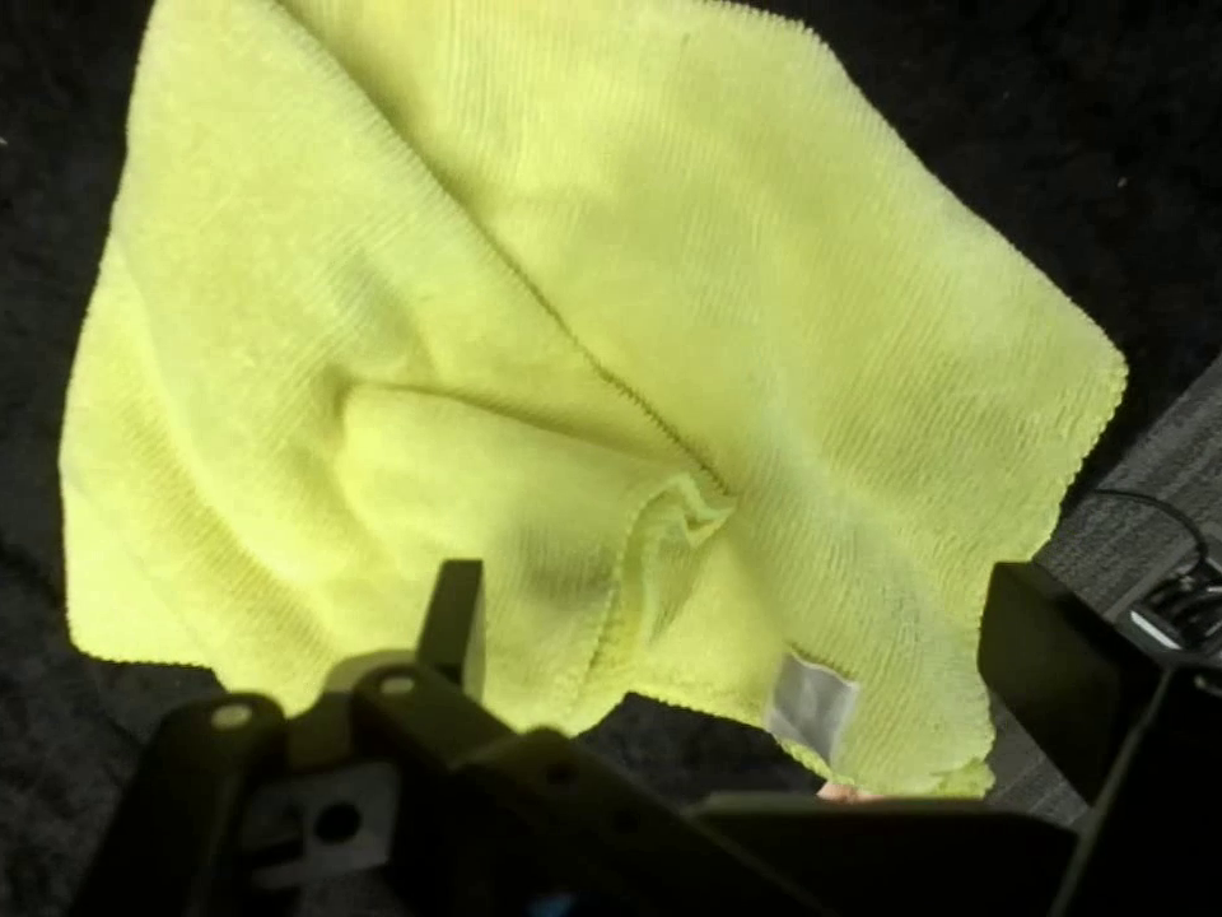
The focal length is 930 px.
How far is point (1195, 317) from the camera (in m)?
0.195
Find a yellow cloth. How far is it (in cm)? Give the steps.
Position in the image: (560, 310)
Opposite edges: (93, 298), (1095, 438)
Size in the image = √((1095 − 93)² + (438 − 298)²) = 1012 px
Real size ≈ 20.6 cm
Distance = focal length × real size ÷ size in the image = 930 × 20.6 ÷ 1012 = 18.9 cm
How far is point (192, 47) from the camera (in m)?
0.175
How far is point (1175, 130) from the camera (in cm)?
18.3
